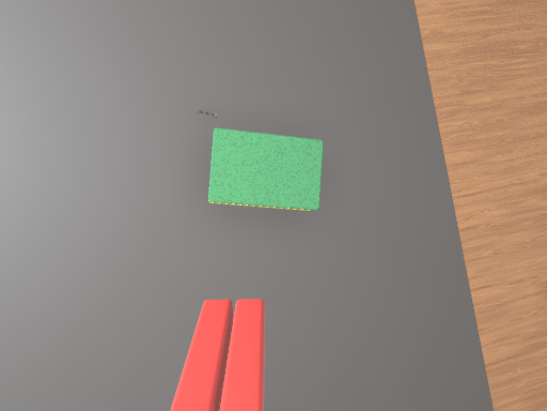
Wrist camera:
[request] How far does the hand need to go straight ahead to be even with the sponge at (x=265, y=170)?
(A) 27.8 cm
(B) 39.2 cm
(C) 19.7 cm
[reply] C
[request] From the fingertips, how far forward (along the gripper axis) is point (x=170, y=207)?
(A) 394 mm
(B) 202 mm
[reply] B
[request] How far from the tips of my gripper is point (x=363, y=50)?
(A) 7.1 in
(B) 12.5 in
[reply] B
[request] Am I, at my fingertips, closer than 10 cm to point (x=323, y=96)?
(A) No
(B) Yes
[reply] A
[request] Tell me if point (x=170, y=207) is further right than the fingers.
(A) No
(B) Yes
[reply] A
